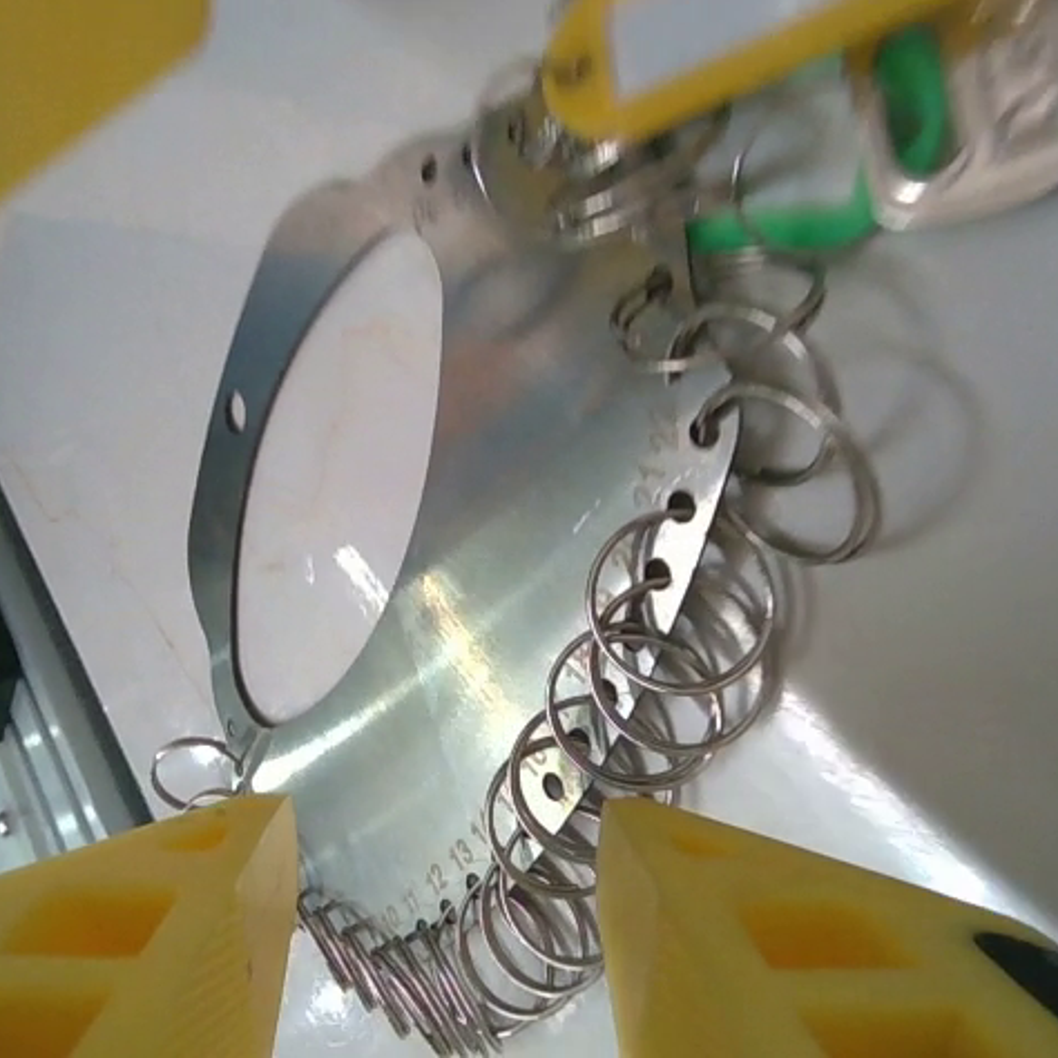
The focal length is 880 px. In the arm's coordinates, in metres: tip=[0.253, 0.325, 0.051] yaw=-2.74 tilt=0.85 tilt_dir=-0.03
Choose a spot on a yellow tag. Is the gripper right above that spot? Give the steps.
Yellow tag: at (646, 59)
Where the gripper would land: (646, 740)
Gap right in the image ~ 0.008 m
Gap up in the image ~ 0.081 m
Image right, in the arm's axes = (cos(yaw), sin(yaw)) = (cos(-2.74), sin(-2.74)) = (-0.920, -0.391)
Image up, in the arm's axes = (-sin(yaw), cos(yaw)) = (0.391, -0.920)
Move = gap right * image right + gap up * image up = 0.008 * (-0.920, -0.391) + 0.081 * (0.391, -0.920) = (0.024, -0.078) m
New position = tip + move = (0.253, 0.325) + (0.024, -0.078) = (0.277, 0.247) m
Length of the move = sqrt(0.024**2 + (-0.078)**2) = 0.082 m
Lined up (within 0.02 m)? 0.082 >= 0.02, so no
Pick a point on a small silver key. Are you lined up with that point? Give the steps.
Small silver key: at (1036, 97)
Where the gripper would land: (646, 740)
Gap right in the image ~ 0.040 m
Gap up in the image ~ 0.076 m
Image right, in the arm's axes = (cos(yaw), sin(yaw)) = (cos(-2.74), sin(-2.74)) = (-0.920, -0.391)
Image up, in the arm's axes = (-sin(yaw), cos(yaw)) = (0.391, -0.920)
Move = gap right * image right + gap up * image up = 0.040 * (-0.920, -0.391) + 0.076 * (0.391, -0.920) = (-0.007, -0.086) m
New position = tip + move = (0.253, 0.325) + (-0.007, -0.086) = (0.246, 0.239) m
Length of the move = sqrt((-0.007)**2 + (-0.086)**2) = 0.086 m
Lined up (within 0.02 m)? 0.086 >= 0.02, so no
